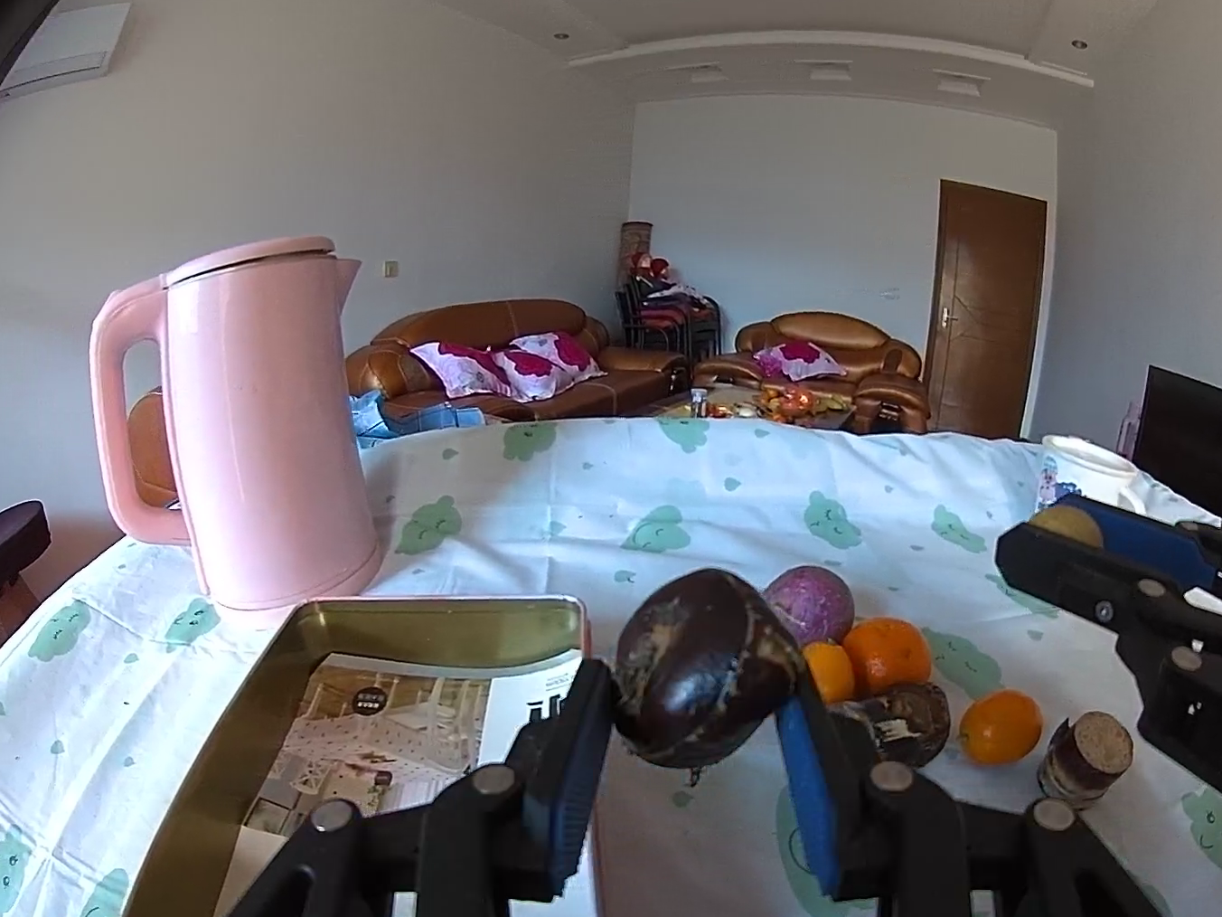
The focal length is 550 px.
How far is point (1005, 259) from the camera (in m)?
3.375
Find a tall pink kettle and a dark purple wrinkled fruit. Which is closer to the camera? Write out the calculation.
Tall pink kettle: pixel (274, 516), depth ≈ 25.8 cm
Dark purple wrinkled fruit: pixel (706, 664), depth ≈ 9.9 cm
Depths: 9.9 < 25.8
Closer: dark purple wrinkled fruit
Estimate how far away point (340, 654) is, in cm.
24.2
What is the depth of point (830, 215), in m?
3.701
